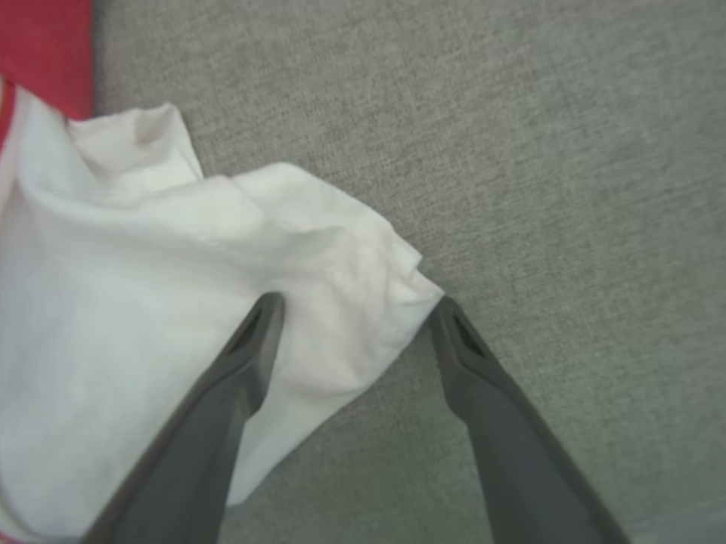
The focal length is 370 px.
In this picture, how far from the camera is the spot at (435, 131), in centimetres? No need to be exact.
10 cm
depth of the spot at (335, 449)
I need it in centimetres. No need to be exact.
12 cm
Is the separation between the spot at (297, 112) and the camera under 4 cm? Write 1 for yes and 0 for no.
0
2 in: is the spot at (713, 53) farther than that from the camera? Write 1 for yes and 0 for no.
1
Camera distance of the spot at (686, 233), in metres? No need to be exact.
0.10 m
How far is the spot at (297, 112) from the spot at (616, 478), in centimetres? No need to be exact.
14 cm
